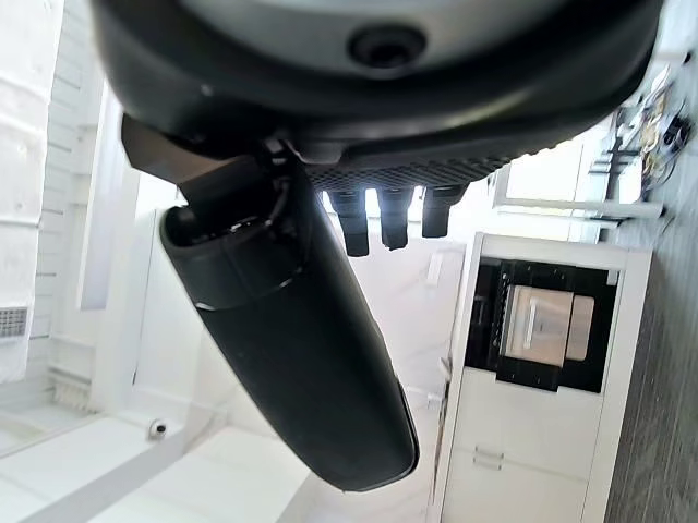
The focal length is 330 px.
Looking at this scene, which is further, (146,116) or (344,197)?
(344,197)

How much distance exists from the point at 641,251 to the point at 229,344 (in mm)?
1965

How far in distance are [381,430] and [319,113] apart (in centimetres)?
7.1

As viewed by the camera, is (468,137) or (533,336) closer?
(468,137)

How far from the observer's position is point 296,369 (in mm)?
69

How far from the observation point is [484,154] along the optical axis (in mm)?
58

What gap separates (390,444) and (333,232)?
0.06 m

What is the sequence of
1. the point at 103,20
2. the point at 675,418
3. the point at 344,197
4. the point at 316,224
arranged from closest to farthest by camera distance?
the point at 103,20 < the point at 316,224 < the point at 344,197 < the point at 675,418

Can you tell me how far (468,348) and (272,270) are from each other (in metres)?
1.76

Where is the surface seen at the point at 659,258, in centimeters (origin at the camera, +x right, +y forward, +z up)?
(137.2, 144.4, 6.4)

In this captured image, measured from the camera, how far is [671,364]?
50.36 inches

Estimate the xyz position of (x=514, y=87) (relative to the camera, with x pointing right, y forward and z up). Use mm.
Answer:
(24, 47, 27)

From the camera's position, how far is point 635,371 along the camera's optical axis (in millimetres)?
1493

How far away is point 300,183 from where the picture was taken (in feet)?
0.20

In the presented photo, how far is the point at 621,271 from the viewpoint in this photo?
150.5 centimetres

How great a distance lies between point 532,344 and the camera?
1.35 m

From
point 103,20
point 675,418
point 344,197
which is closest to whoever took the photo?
point 103,20

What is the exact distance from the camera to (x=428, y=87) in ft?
0.16

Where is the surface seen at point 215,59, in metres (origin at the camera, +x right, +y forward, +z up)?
(-0.018, 0.045, 0.029)

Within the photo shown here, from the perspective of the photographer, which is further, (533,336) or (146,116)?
(533,336)

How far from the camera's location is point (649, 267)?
1475 millimetres
